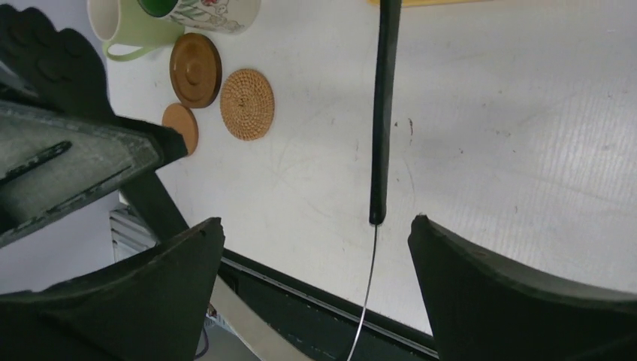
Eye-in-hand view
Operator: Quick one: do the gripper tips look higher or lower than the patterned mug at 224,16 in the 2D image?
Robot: Lower.
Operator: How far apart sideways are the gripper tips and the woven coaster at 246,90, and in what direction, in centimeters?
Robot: 9.8 cm to the left.
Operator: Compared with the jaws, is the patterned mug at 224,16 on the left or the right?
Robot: Left.
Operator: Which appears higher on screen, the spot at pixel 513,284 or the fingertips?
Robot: The fingertips.
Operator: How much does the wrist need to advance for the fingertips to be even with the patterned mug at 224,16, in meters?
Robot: 0.318 m.
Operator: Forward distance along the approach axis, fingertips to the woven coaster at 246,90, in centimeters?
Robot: 29.9 cm.
